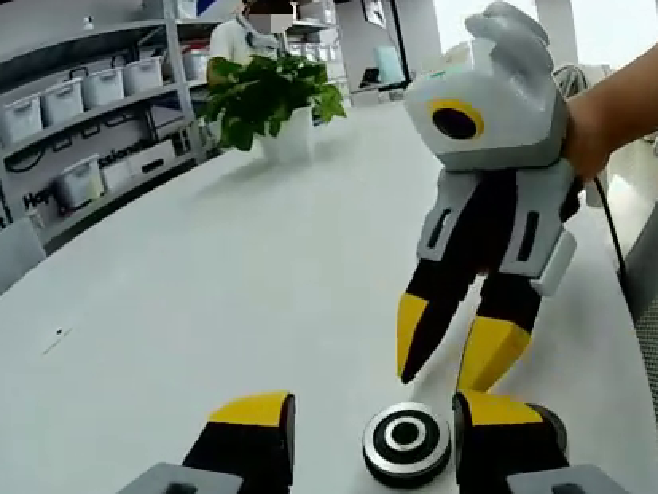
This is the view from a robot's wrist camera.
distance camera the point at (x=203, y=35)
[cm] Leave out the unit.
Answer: 261
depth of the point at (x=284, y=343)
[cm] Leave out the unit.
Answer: 25
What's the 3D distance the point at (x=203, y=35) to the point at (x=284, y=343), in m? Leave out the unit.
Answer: 3.36
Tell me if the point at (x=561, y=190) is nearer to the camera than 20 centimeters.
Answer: yes
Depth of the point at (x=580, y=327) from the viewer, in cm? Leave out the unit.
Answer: 18
